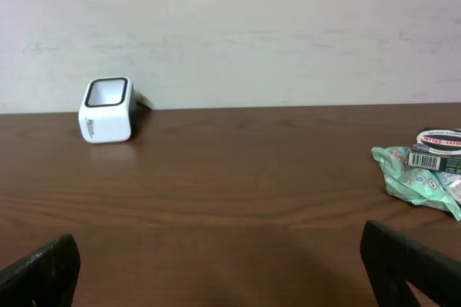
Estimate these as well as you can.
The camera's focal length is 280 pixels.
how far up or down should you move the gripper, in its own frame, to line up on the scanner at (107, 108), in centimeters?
You'd move 5.4 centimeters down.
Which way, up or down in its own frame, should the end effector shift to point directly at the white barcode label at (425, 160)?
It's down in the gripper's frame.
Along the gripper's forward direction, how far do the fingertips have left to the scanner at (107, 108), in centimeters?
The scanner at (107, 108) is 37.6 centimeters ahead.
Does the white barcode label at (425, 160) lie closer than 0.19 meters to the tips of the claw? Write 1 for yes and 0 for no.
0
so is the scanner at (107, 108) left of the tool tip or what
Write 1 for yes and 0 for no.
1
